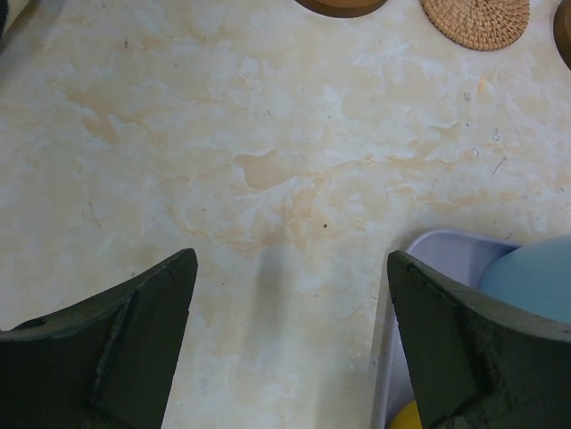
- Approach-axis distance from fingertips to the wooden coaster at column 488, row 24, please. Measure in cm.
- 22.8 centimeters from the fingertips.
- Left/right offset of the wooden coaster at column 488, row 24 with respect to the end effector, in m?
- Roughly 0.163 meters right.
